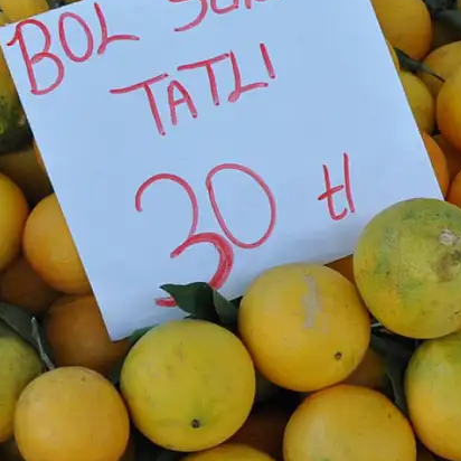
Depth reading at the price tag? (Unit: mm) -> 819
